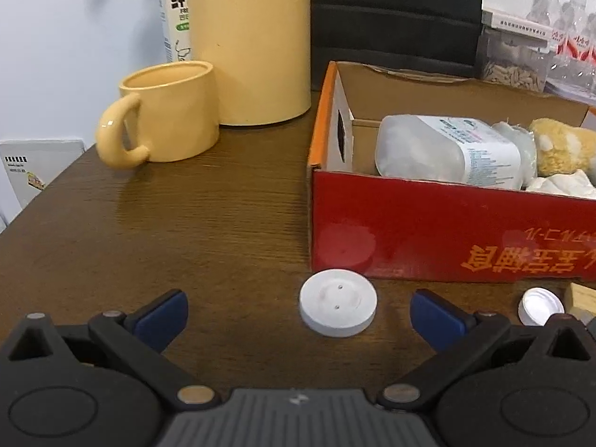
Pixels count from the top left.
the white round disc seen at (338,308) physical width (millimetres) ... 40
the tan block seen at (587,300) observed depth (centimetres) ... 15.7
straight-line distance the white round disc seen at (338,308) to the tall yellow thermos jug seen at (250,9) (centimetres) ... 28.8
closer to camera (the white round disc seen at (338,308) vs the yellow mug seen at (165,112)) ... white round disc
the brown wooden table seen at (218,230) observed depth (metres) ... 0.236
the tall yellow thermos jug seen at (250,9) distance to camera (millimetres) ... 306
